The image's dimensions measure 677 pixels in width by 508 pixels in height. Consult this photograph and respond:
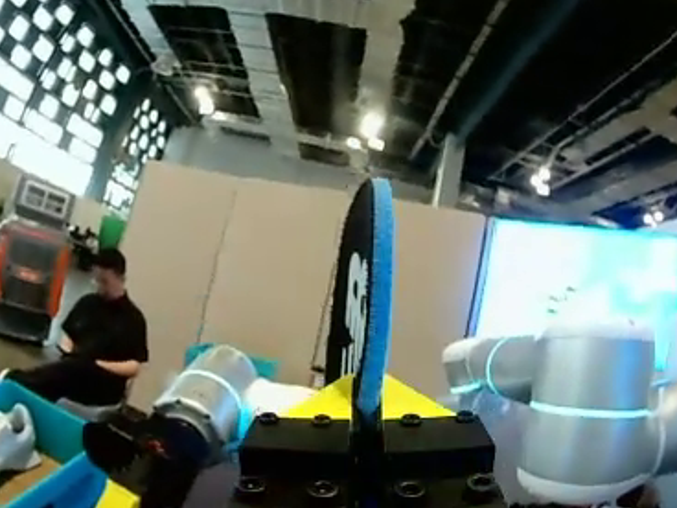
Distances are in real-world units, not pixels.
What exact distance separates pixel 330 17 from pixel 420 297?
445.7cm

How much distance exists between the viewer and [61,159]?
5661mm

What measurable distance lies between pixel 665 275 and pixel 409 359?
1.385 metres

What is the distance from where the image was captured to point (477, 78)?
5.366 metres

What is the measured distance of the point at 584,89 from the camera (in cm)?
463.9

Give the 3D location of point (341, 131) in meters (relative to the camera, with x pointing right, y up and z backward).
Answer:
(0.034, 2.544, -7.848)

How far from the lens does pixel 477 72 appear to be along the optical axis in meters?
5.256

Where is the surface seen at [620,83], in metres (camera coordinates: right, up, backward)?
(4.125, 2.464, -4.205)

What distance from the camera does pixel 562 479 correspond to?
0.831ft

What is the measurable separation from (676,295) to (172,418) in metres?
1.871

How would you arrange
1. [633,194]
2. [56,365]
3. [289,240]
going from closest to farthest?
[56,365] < [289,240] < [633,194]

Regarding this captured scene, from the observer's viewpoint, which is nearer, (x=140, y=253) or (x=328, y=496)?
(x=328, y=496)

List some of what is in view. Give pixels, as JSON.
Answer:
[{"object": "insole", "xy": [368, 308]}]

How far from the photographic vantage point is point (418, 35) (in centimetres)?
492.5

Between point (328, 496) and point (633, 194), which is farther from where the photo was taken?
point (633, 194)

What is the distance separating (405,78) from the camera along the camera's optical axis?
589.6 centimetres

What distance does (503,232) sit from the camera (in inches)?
71.13

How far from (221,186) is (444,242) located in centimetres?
142.9
